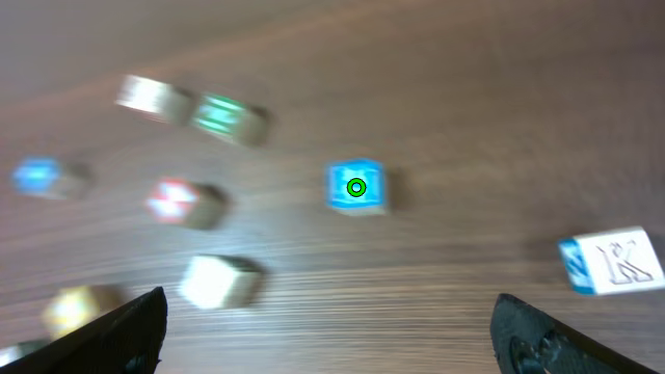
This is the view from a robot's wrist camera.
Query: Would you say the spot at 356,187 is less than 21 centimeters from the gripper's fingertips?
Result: yes
